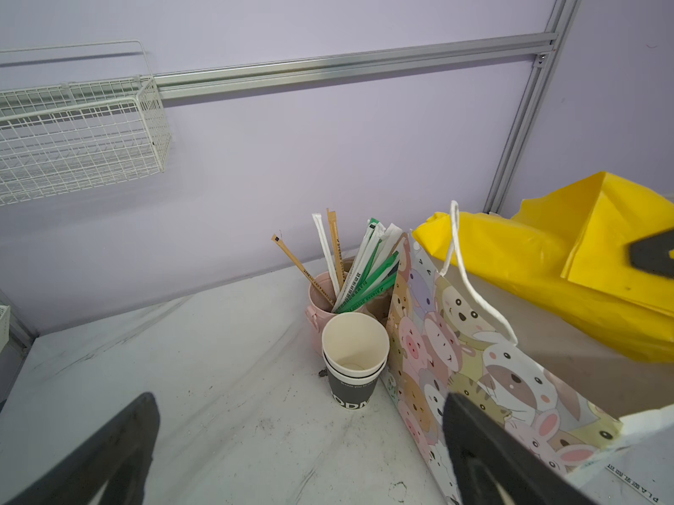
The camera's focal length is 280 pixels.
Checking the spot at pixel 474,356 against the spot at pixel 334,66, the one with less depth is the spot at pixel 474,356.
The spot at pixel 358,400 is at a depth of 41 cm.
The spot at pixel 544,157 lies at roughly 75 cm from the camera.
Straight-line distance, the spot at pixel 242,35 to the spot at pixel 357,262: 38 cm.
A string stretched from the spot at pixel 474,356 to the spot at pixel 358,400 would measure 21 cm.
